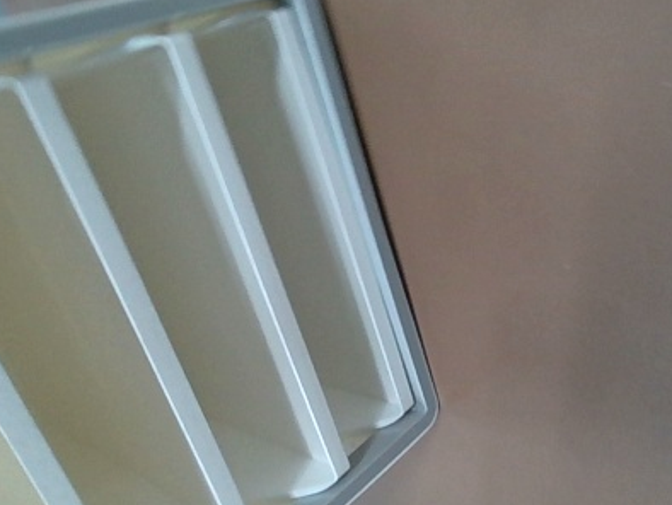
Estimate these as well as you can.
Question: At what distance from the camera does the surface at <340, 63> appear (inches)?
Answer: Looks like 14.6 inches.

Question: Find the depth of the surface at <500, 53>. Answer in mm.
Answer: Roughly 296 millimeters.

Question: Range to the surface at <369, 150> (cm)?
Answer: I'd estimate 38.3 centimeters.

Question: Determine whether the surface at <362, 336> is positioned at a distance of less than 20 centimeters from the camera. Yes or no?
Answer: No.

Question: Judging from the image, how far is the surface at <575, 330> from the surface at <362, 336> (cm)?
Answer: 13.8 centimeters or so.

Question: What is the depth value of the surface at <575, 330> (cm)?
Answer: About 32.3 centimeters from the camera.

